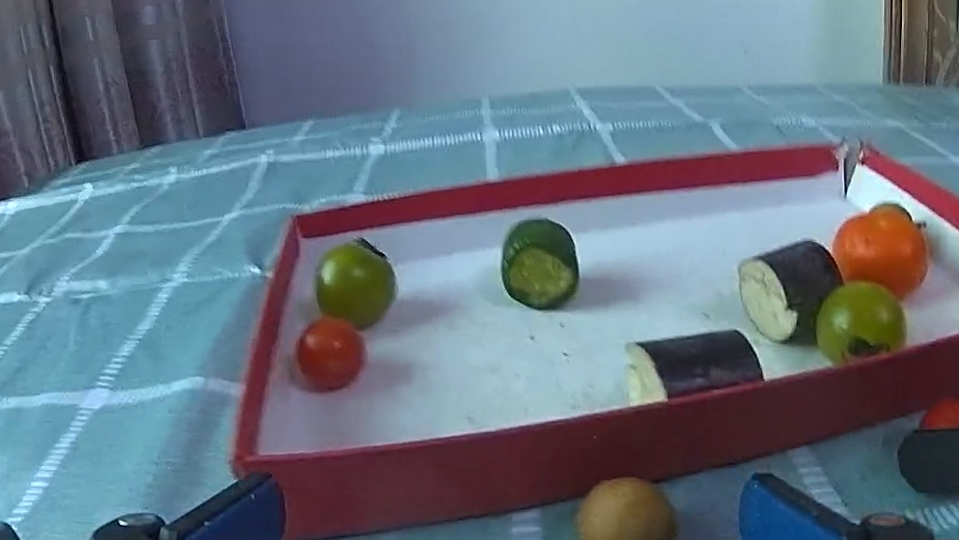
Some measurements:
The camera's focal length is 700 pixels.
With two side-by-side cameras at this spot, which would have the bigger pixel offset between views: the dull brown round fruit seen at 624,520 or the red tomato seen at 328,352?
Answer: the dull brown round fruit
To get the dull brown round fruit seen at 624,520 centred in the shot as soon as possible, should the camera turn left or right?
Answer: right
If a scanner bar swept this photo starting at its right side, which would it pass over later, the red tomato seen at 328,352 or the dull brown round fruit seen at 624,520?
Answer: the red tomato
If this image were split down the middle into two tiles, which tile would lack the red tomato seen at 328,352, right or left?
Answer: right
